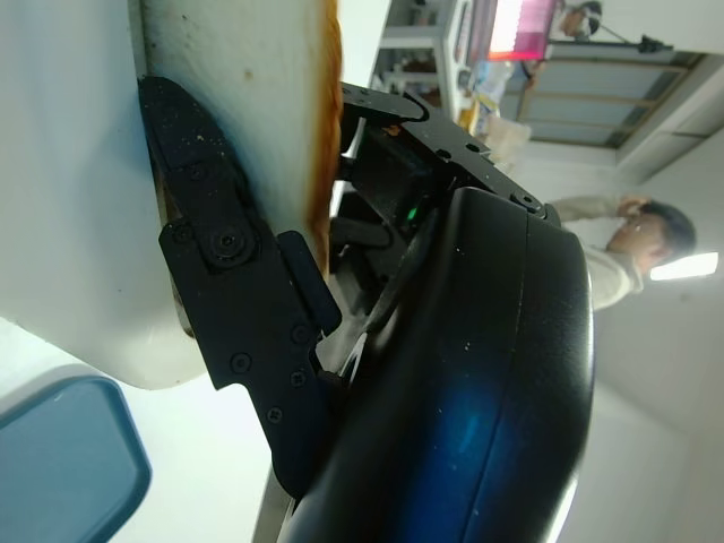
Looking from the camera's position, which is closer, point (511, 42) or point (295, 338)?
point (295, 338)

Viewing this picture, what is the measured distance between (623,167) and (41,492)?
5476mm

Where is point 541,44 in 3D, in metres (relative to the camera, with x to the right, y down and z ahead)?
(0.789, -0.914, 1.388)

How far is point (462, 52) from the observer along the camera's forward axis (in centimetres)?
114.5

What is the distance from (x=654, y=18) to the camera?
2.453 m

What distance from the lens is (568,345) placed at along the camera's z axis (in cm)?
6.0

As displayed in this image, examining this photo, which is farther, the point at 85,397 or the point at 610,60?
the point at 610,60

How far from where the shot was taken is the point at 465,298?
6.0 centimetres

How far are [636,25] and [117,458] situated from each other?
12.762ft

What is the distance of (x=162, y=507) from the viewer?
1.173ft

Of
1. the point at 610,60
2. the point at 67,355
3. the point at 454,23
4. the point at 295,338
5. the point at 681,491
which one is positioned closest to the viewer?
the point at 295,338

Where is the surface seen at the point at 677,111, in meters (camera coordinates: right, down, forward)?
(3.220, -1.523, 3.244)

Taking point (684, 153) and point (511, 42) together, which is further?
point (684, 153)

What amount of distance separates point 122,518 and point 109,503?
23 mm

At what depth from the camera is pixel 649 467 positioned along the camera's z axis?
291.8cm

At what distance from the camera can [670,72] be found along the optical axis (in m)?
3.189

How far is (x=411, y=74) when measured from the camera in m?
2.948

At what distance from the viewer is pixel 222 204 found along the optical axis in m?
0.074

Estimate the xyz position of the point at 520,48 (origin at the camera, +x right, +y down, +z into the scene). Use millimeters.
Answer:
(711, -907, 1402)

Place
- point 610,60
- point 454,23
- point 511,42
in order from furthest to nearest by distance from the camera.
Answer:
point 610,60, point 511,42, point 454,23

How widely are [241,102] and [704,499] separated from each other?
4318 millimetres

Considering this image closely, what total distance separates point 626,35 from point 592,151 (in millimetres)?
1930

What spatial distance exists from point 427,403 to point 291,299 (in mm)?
34
